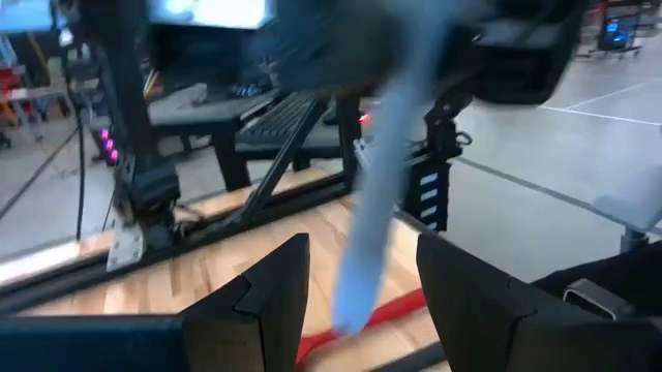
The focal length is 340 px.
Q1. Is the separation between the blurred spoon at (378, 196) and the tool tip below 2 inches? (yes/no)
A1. yes

